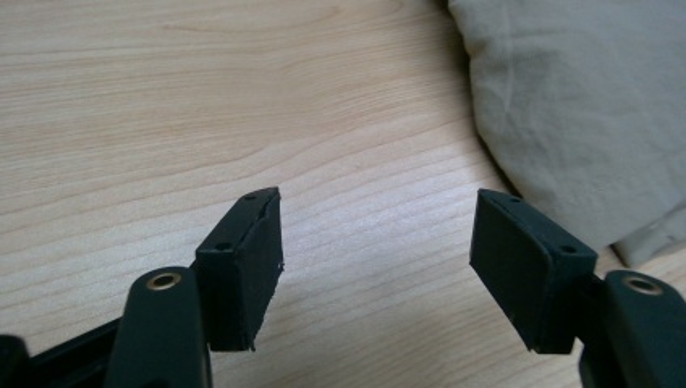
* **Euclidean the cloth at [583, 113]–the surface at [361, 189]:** 9.0 centimeters.
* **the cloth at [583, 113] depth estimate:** 13.4 centimeters.
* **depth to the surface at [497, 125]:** 14.9 centimeters.
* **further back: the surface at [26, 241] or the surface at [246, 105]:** The surface at [246, 105].
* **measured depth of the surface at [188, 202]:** 13.4 centimeters.
